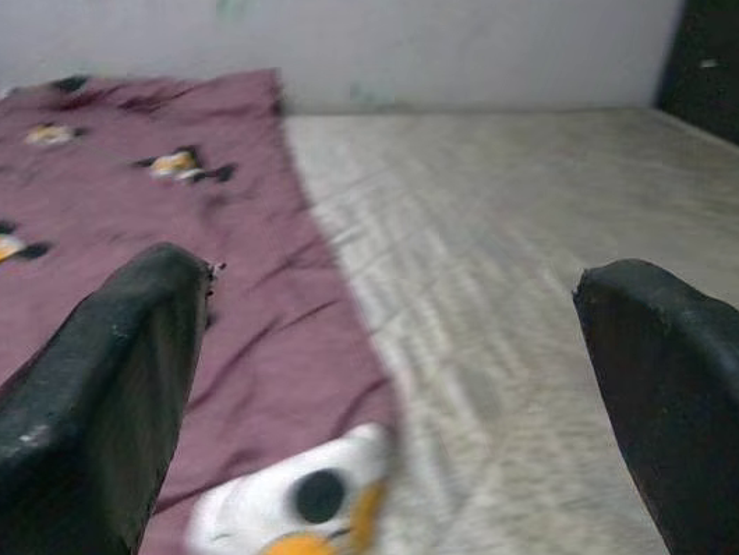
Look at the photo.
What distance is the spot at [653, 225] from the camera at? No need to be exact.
102 cm
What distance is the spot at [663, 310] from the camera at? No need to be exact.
8 cm
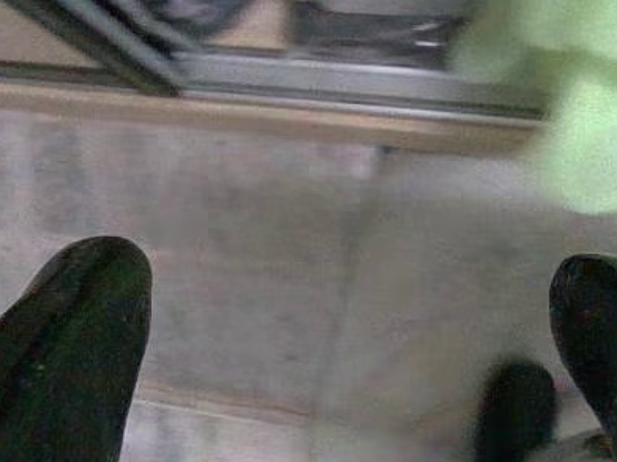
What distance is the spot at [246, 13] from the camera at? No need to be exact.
59 cm
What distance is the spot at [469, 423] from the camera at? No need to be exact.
64 cm
